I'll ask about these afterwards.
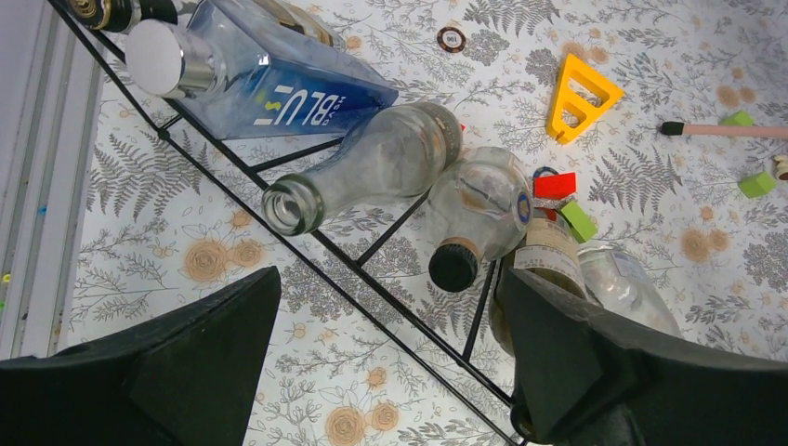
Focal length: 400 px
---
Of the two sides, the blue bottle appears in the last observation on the left.
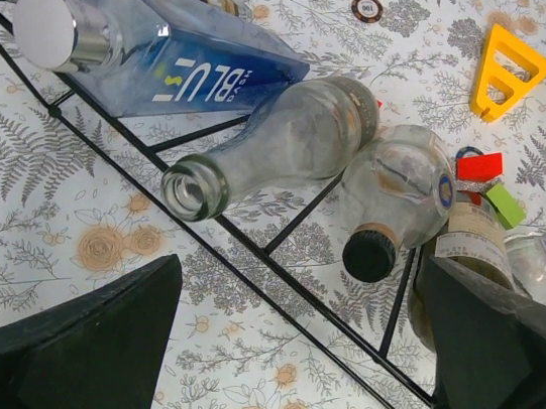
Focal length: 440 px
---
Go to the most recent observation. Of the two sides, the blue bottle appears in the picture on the left.
